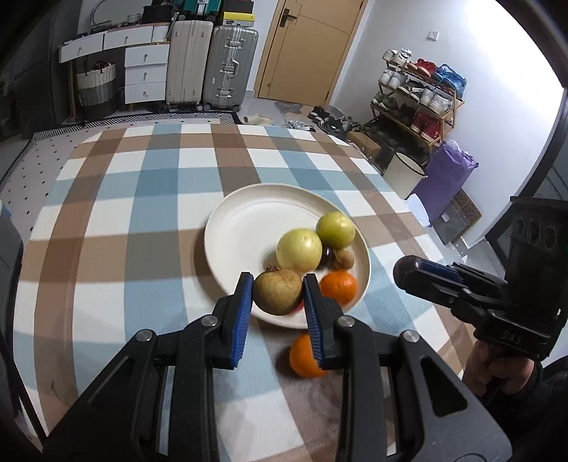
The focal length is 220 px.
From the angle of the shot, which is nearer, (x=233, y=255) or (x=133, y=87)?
(x=233, y=255)

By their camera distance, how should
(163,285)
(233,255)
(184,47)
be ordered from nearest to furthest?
1. (163,285)
2. (233,255)
3. (184,47)

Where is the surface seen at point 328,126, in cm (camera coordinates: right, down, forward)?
(52.8, -101.3, 211.2)

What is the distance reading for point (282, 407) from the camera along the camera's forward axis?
16.3 cm

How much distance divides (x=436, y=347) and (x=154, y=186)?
1.767ft

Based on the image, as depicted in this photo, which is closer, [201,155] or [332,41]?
[201,155]

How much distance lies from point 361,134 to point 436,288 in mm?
1986

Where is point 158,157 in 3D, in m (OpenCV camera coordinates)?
(-0.236, -0.129, 0.374)

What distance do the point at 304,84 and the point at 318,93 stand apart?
0.279 metres

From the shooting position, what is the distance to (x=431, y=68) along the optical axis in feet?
3.525

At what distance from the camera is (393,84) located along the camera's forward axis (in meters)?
1.405

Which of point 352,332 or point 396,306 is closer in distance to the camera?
point 352,332

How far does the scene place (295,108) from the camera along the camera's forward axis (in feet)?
8.434

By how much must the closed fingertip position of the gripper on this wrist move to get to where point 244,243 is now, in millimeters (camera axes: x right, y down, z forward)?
(-45, -7, 159)

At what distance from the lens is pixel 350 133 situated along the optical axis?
70.11 inches

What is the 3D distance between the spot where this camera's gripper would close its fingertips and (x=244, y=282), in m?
0.027

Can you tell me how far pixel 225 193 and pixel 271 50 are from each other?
2.729 meters

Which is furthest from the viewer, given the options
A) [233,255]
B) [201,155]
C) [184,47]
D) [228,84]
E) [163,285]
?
[228,84]

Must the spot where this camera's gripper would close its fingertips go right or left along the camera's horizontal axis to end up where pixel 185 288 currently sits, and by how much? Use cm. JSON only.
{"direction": "left", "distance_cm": 10.6}

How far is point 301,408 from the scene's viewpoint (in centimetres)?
16.5

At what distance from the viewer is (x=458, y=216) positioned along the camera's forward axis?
4.196 feet

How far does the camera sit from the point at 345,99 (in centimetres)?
264.5

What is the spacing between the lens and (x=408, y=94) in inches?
51.23

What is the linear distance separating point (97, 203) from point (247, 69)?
6.677ft

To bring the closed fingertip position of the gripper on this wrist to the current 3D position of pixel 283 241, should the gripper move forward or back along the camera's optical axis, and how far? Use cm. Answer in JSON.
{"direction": "forward", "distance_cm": 12.4}

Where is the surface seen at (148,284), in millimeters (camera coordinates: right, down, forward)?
(-151, 72, 215)

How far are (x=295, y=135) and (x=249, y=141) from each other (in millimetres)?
165
